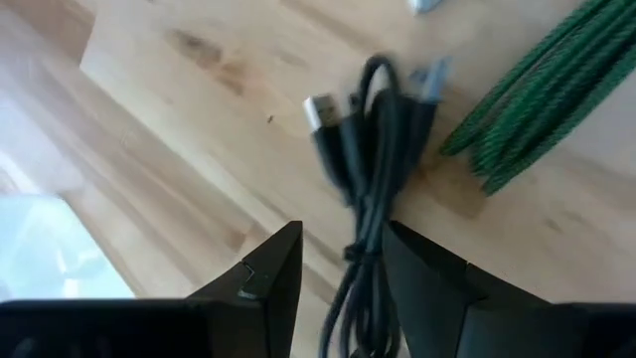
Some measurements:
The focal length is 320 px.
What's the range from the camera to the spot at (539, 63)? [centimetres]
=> About 9.8cm
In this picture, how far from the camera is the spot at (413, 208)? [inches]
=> About 4.9in
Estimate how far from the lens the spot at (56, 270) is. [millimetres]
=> About 211mm
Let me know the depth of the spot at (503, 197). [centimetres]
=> About 11.3cm
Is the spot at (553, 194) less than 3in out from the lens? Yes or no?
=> No
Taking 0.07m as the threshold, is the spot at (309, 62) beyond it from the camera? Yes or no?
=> Yes
